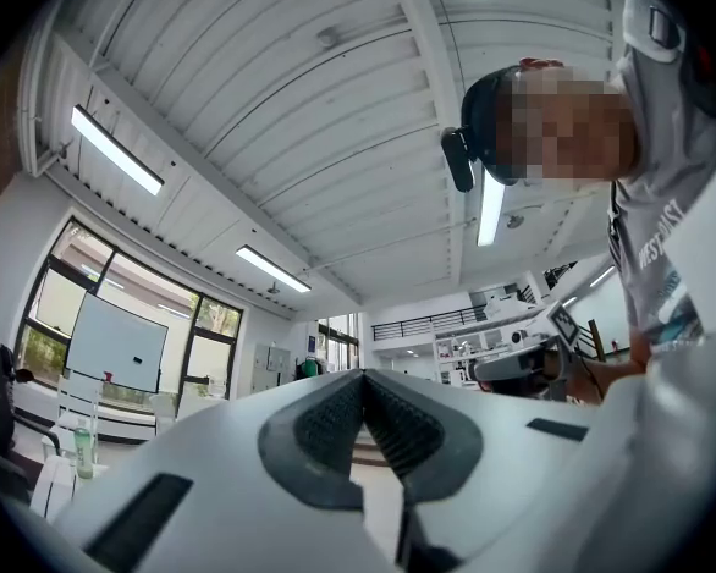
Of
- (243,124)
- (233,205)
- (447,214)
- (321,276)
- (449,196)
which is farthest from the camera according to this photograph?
(321,276)

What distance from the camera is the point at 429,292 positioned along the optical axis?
333.8 cm

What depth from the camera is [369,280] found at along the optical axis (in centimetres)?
323.1

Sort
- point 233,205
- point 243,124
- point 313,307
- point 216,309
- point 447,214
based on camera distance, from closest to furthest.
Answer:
point 243,124
point 233,205
point 447,214
point 216,309
point 313,307

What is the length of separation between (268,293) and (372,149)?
330.6 centimetres

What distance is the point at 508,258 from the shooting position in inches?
105.34

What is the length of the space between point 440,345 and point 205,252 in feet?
12.213

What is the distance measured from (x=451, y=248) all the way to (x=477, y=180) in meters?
1.010

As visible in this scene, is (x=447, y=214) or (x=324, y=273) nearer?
(x=447, y=214)

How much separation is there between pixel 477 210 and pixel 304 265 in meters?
2.259

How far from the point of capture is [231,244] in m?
2.200

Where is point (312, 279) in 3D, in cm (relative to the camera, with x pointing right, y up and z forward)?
(-78.1, 12.4, 308.2)

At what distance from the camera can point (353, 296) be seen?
11.653 ft

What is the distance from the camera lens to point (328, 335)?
524.8 centimetres

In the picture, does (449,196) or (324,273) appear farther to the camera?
(324,273)

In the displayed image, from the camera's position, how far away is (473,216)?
190.7 cm

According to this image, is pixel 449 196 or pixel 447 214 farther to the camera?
pixel 447 214

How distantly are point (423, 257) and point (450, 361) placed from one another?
1.542 meters

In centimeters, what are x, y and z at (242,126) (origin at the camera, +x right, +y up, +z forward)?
(-88.8, 122.8, 99.4)

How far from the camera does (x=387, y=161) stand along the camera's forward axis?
54.44 inches

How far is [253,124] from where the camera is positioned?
99.6cm

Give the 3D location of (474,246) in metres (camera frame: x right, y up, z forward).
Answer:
(1.707, 0.583, 2.401)

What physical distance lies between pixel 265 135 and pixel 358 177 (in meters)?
0.864
